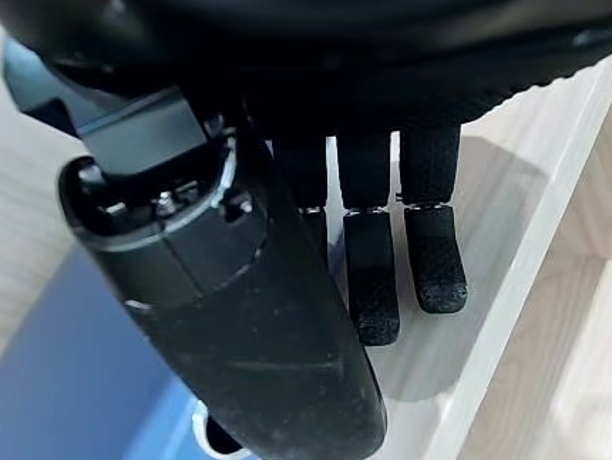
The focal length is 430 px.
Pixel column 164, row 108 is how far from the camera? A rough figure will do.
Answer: Approximately 5 cm
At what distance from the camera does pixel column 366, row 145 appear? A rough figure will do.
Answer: Approximately 13 cm
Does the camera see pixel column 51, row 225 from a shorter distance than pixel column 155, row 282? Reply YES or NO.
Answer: NO
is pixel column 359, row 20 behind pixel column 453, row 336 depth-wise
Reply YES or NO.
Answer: NO
